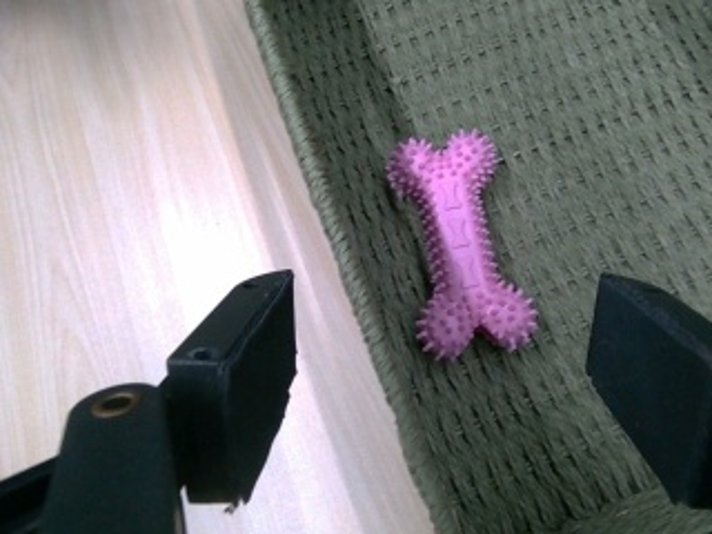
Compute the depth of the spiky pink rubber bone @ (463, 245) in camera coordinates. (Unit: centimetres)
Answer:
~23.4 centimetres
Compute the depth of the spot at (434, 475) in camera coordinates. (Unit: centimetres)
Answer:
~13.7 centimetres
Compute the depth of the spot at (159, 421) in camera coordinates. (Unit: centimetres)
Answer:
~6.5 centimetres
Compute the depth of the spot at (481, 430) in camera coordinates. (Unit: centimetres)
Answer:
~23.7 centimetres
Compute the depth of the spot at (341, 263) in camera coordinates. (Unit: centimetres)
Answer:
~14.8 centimetres
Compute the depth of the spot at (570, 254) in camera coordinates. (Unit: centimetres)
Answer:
~25.2 centimetres
